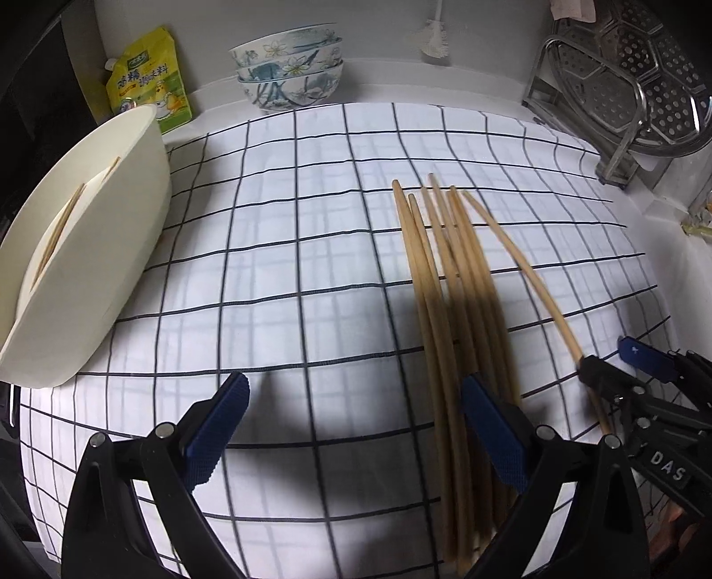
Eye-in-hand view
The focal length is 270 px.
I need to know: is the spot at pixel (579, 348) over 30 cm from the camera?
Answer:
No.
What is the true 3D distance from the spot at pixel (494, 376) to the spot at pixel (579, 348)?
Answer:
7.5 cm.
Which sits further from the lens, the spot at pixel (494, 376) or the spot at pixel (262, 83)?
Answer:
The spot at pixel (262, 83).
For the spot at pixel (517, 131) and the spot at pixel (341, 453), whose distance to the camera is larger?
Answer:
The spot at pixel (517, 131).
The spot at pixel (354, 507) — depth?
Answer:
9.9 cm.
